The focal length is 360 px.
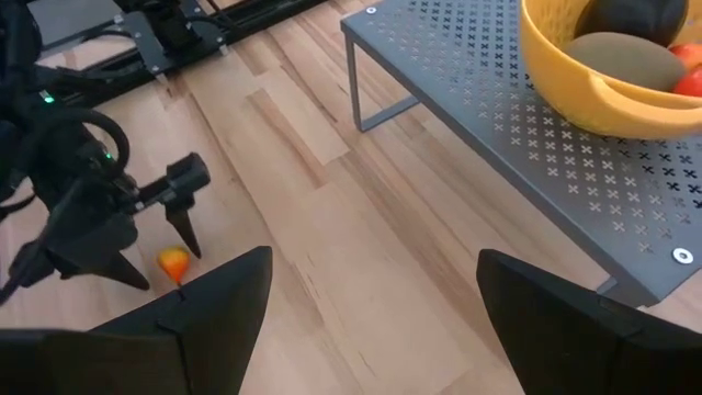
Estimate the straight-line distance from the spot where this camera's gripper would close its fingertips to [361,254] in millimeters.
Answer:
271

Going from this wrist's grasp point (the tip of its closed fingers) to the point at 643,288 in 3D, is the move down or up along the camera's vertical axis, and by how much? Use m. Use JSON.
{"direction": "down", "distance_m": 0.029}

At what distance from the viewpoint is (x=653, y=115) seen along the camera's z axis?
0.498ft

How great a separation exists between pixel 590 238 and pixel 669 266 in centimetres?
3.9

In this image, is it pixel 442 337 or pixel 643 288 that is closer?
pixel 643 288

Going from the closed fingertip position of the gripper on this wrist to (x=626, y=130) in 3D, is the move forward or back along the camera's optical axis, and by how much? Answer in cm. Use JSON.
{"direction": "forward", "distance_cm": 6.2}

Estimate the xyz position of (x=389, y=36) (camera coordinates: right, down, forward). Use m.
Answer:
(0.037, -0.146, 0.316)

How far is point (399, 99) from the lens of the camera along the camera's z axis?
19.18 inches

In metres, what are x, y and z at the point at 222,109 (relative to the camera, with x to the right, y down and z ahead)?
(-0.183, -0.132, 0.513)

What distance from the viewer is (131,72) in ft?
1.769

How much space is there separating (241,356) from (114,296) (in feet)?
1.245

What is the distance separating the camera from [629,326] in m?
0.063

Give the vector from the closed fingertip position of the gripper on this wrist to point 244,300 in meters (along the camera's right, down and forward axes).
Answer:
(-0.034, 0.004, -0.029)

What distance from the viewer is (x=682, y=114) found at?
149mm

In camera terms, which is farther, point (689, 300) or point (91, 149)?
point (689, 300)

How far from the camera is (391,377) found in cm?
31.4

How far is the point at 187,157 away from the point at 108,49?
445 mm

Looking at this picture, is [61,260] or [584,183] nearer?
[584,183]

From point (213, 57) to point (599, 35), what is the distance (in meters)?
0.539

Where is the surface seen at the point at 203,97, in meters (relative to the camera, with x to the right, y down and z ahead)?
(-0.217, -0.154, 0.529)

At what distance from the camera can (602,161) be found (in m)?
0.229

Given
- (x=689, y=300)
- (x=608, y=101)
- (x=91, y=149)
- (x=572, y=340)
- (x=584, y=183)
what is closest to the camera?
(x=572, y=340)

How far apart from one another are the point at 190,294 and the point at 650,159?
10.98 inches

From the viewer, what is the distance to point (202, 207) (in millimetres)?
427

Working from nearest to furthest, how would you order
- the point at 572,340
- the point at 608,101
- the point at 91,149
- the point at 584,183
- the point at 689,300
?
the point at 572,340, the point at 608,101, the point at 584,183, the point at 91,149, the point at 689,300

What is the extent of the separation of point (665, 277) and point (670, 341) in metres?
0.177

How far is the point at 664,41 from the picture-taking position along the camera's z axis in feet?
0.716
